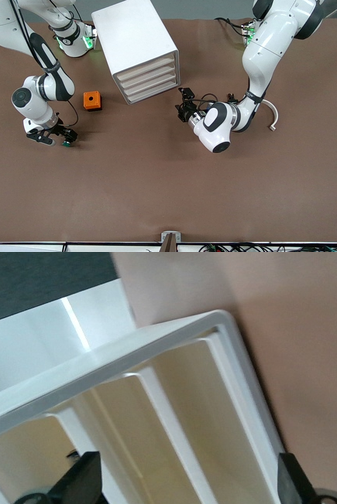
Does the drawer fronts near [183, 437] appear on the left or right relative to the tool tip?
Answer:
left
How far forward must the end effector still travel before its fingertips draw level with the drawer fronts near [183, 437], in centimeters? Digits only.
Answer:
8.9
